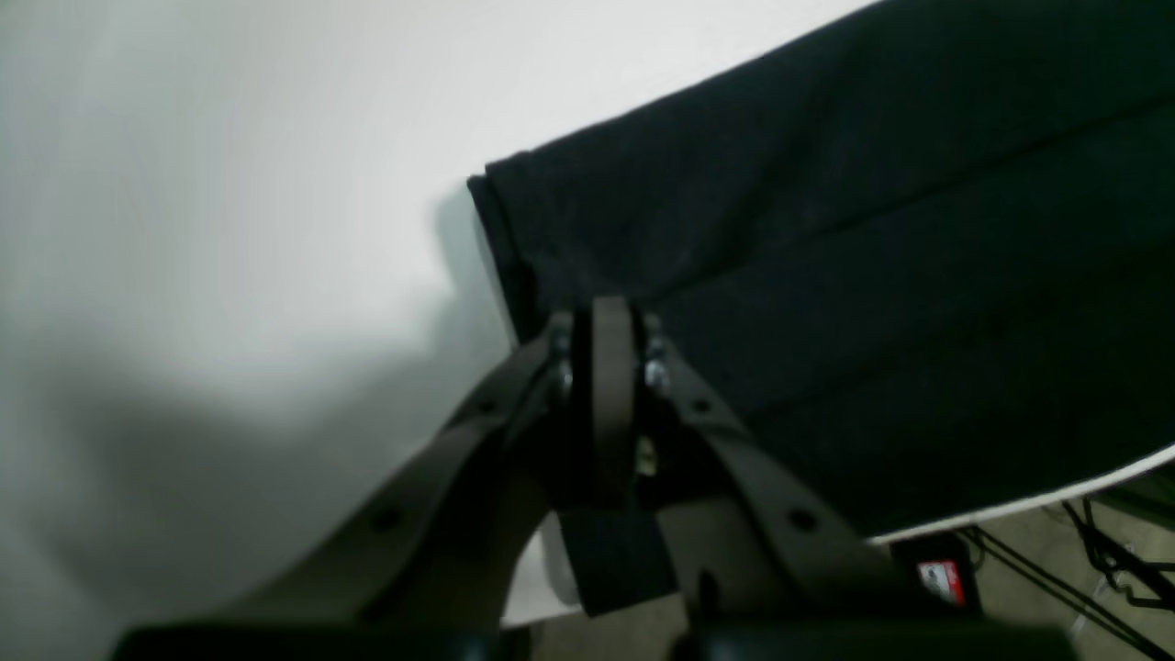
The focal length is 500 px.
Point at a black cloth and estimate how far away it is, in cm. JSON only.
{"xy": [878, 212], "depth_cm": 18.8}
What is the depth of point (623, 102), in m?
0.198
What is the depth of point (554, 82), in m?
0.202
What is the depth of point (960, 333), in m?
0.179
